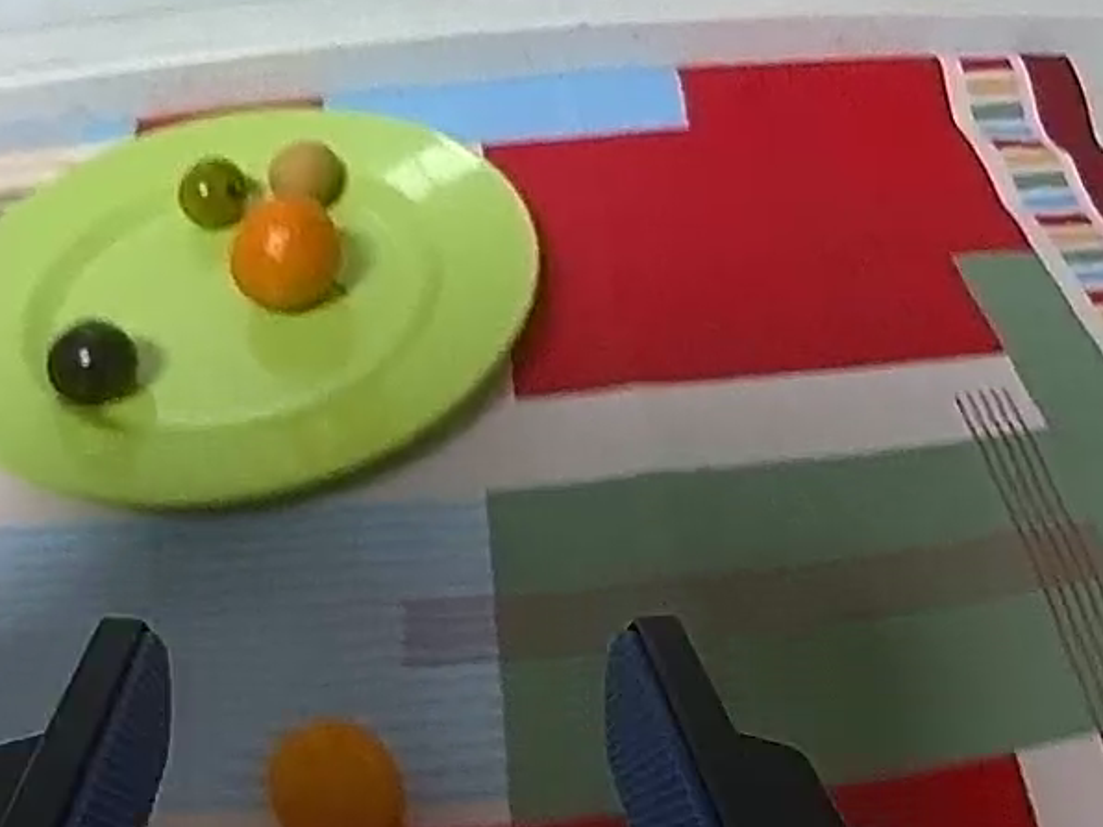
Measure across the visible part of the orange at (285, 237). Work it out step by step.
True span ≈ 4.0 cm
Edges: (285, 197), (285, 311)
Apparent span = 311 - 197 = 114 px
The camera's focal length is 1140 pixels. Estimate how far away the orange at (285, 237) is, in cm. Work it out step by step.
Distance = focal length * true span / apparent span = 1140 * 4.0 / 114 = 40.0 cm
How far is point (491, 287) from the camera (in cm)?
38.4
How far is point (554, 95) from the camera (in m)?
0.482
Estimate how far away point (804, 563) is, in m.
0.304
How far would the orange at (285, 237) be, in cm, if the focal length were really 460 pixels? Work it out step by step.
Distance = focal length * true span / apparent span = 460 * 4.0 / 114 = 16.1 cm
